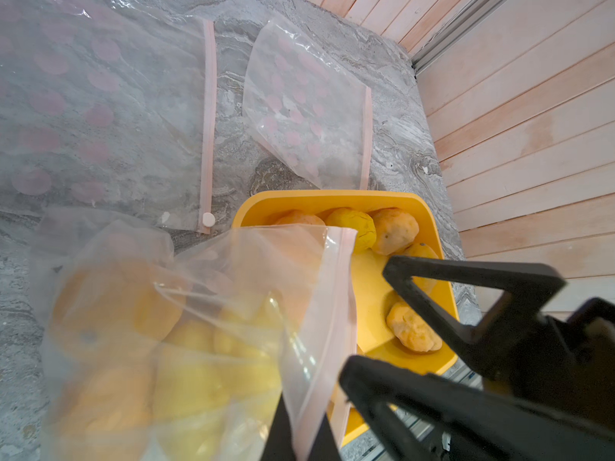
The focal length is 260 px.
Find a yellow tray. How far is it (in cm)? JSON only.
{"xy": [271, 204], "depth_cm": 29.0}
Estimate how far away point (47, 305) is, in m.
0.21
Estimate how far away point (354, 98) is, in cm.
48.3
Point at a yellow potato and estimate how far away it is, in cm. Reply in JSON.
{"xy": [343, 218], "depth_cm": 34.4}
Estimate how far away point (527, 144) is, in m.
0.55
